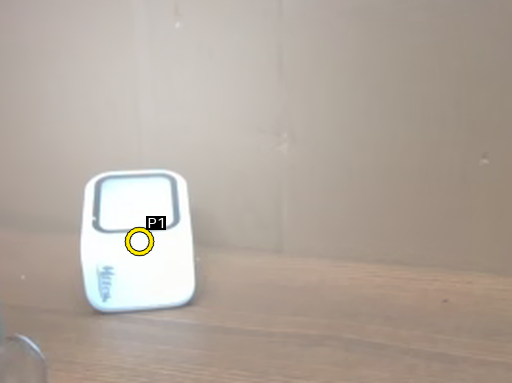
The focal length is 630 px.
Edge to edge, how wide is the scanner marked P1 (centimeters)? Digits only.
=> 9.0
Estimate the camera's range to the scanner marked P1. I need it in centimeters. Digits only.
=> 51.1
